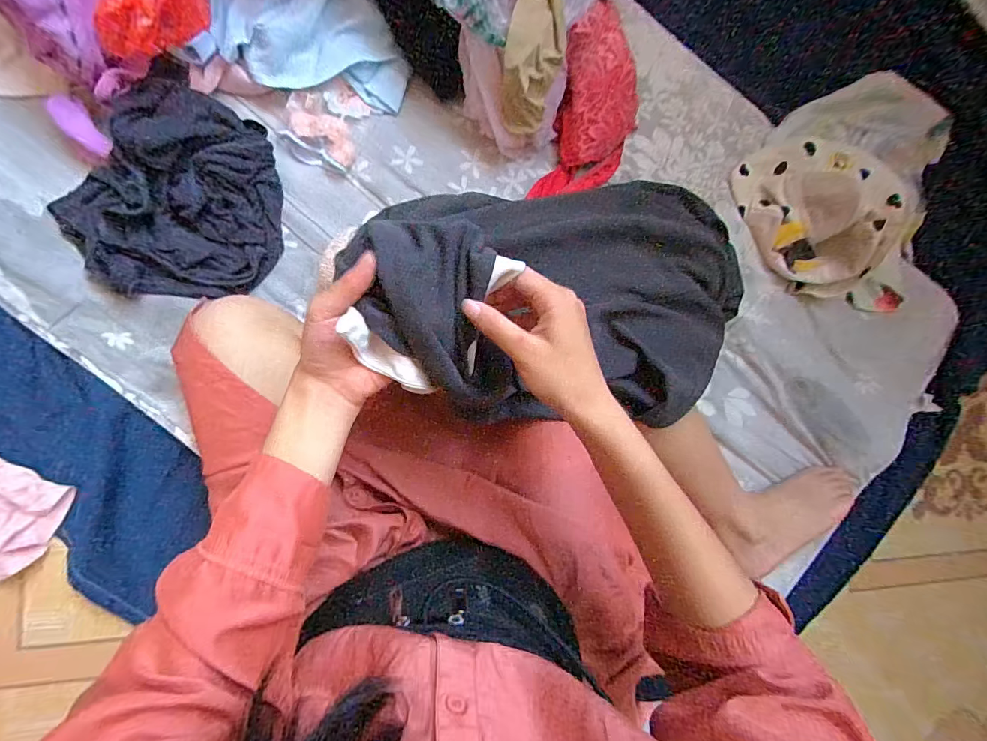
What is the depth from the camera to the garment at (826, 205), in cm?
68.9
